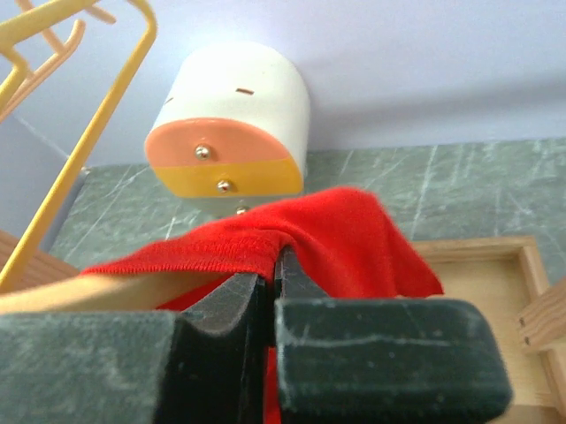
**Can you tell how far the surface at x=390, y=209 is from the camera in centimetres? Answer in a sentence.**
The estimated depth of the surface at x=390, y=209 from the camera is 58.6 cm.

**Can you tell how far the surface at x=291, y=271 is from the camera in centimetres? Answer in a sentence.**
The estimated depth of the surface at x=291, y=271 from the camera is 10.8 cm.

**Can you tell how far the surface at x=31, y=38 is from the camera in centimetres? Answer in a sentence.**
The estimated depth of the surface at x=31, y=38 from the camera is 54.8 cm.

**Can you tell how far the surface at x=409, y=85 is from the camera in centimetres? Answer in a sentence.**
The estimated depth of the surface at x=409, y=85 from the camera is 53.6 cm.

